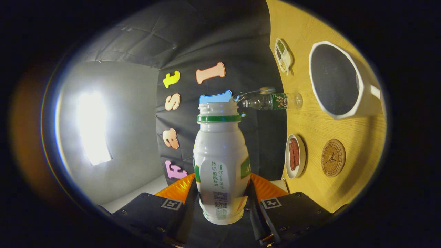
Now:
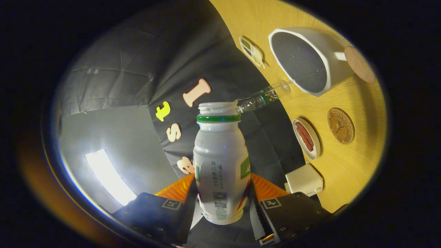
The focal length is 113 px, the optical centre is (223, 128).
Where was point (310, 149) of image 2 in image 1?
[293, 168]
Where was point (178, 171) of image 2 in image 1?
[160, 140]
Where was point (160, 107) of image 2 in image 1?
[170, 75]
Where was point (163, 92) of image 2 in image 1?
[180, 62]
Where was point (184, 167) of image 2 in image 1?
[168, 139]
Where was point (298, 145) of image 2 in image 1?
[283, 160]
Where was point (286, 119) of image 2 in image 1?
[284, 131]
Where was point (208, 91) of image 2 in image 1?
[222, 75]
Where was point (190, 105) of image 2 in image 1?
[199, 82]
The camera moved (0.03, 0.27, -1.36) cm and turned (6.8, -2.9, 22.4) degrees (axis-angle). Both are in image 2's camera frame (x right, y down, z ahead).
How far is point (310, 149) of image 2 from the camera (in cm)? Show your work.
Match in image 1: (293, 168)
Lens distortion: too large to triangulate
Depth by eye ~ 30.2 cm
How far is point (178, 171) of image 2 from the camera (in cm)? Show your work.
Match in image 1: (160, 140)
Lens distortion: too large to triangulate
Depth by eye ~ 118.4 cm
